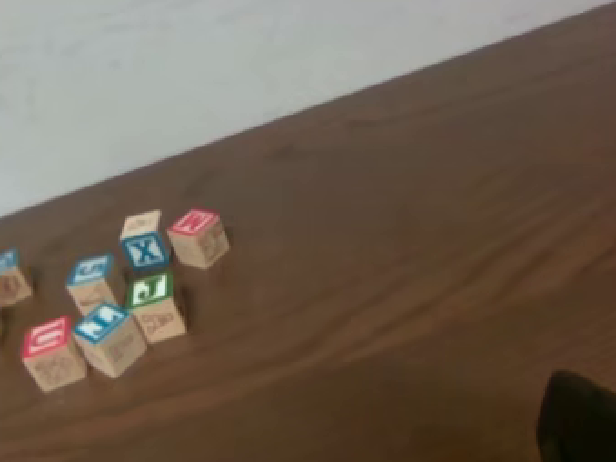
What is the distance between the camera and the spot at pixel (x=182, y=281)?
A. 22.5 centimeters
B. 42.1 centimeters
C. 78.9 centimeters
B

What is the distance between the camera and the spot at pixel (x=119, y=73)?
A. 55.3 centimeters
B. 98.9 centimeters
A

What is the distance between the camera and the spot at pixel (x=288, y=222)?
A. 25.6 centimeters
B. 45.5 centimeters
B

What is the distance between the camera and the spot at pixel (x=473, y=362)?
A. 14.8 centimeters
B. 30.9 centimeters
B

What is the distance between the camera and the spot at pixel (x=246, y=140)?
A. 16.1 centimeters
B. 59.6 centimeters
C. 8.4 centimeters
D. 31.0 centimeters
B

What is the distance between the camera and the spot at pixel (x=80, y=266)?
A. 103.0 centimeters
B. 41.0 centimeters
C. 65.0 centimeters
B

